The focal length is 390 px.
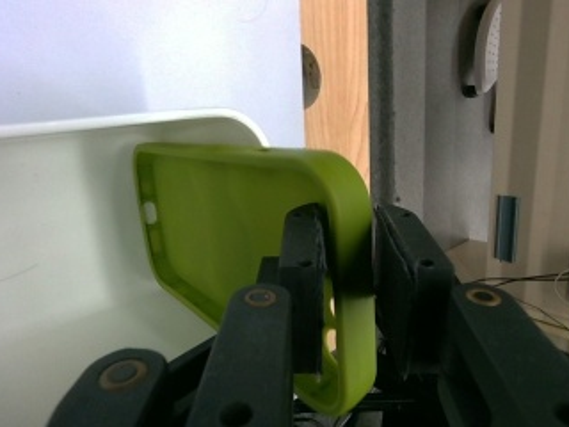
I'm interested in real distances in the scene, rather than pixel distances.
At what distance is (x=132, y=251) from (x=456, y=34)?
172.3cm

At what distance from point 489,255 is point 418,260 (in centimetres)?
133.1

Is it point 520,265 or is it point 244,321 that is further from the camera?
point 520,265

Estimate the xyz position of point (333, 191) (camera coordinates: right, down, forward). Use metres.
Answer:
(0.011, -0.005, 0.088)

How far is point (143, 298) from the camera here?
217 mm

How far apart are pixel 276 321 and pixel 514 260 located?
132.7 cm

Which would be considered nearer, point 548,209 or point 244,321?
point 244,321

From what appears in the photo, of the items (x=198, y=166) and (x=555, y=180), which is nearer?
(x=198, y=166)

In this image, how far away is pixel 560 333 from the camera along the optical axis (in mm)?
1077

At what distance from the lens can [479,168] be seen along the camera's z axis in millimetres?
1826

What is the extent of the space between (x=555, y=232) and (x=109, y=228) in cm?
122.6

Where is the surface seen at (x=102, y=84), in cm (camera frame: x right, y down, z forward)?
(-8.8, -6.3, 19.4)

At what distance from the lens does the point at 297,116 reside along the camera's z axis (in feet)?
0.90

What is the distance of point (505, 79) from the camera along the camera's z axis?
3.648 feet

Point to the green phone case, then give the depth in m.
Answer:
(240, 221), 0.141 m

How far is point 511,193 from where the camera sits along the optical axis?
1146 millimetres

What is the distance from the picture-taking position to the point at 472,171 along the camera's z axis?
5.863 feet

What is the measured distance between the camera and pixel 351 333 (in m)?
0.09
